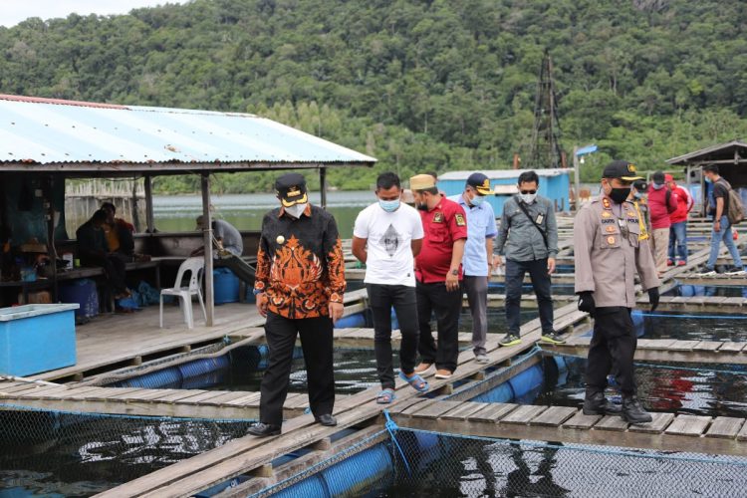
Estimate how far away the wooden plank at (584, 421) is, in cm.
669.5
